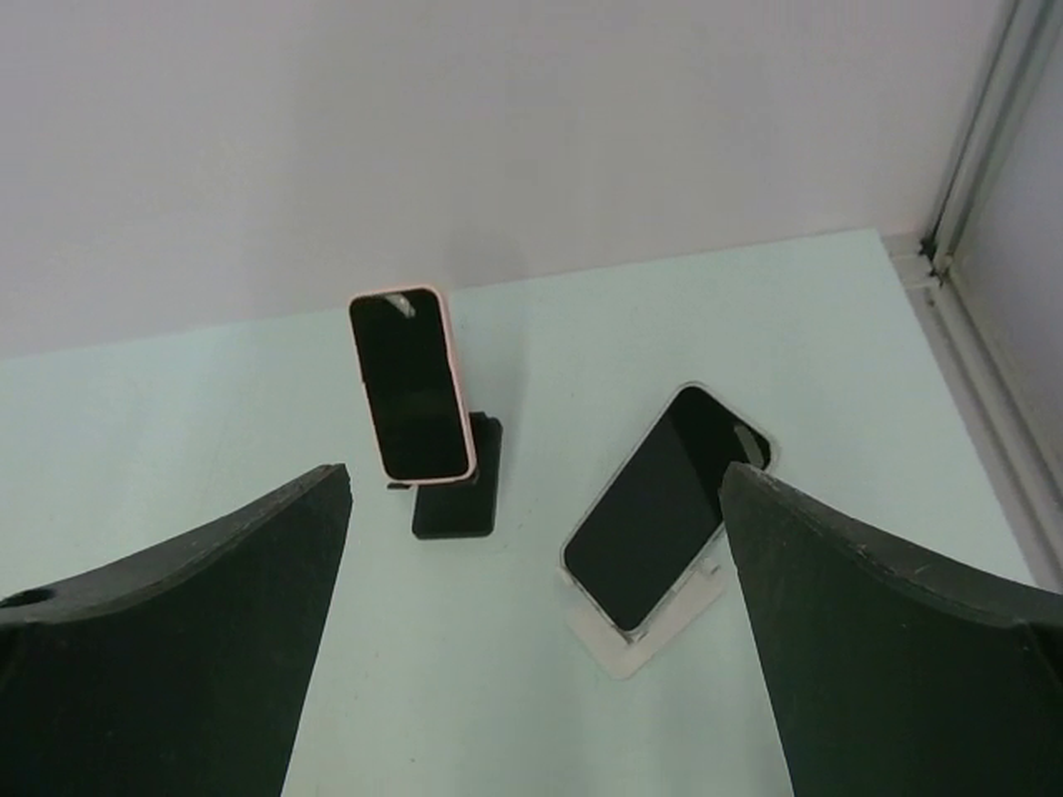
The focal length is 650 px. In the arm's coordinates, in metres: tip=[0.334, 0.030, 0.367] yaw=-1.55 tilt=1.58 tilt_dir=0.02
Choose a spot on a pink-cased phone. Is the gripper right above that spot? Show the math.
Pink-cased phone: at (386, 291)
Spot straight below the gripper: (660, 768)
Offset right in the picture ~ -0.143 m
Offset up in the picture ~ 0.268 m
Picture right, in the arm's axes = (cos(yaw), sin(yaw)) = (cos(-1.55), sin(-1.55)) = (0.021, -1.000)
Picture up, in the arm's axes = (-sin(yaw), cos(yaw)) = (1.000, 0.021)
Move = offset right * picture right + offset up * picture up = -0.143 * (0.021, -1.000) + 0.268 * (1.000, 0.021) = (0.265, 0.149) m
Target = tip + move = (0.334, 0.030) + (0.265, 0.149) = (0.599, 0.179) m
Length of the move = sqrt(0.265**2 + 0.149**2) = 0.304 m
Lined up (within 0.02 m)? 0.304 >= 0.02, so no
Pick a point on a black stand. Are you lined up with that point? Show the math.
Black stand: at (455, 510)
Spot straight below the gripper: (660, 768)
Offset right in the picture ~ -0.146 m
Offset up in the picture ~ 0.195 m
Picture right, in the arm's axes = (cos(yaw), sin(yaw)) = (cos(-1.55), sin(-1.55)) = (0.021, -1.000)
Picture up, in the arm's axes = (-sin(yaw), cos(yaw)) = (1.000, 0.021)
Move = offset right * picture right + offset up * picture up = -0.146 * (0.021, -1.000) + 0.195 * (1.000, 0.021) = (0.192, 0.150) m
Target = tip + move = (0.334, 0.030) + (0.192, 0.150) = (0.526, 0.180) m
Length of the move = sqrt(0.192**2 + 0.150**2) = 0.244 m
Lined up (within 0.02 m)? 0.244 >= 0.02, so no
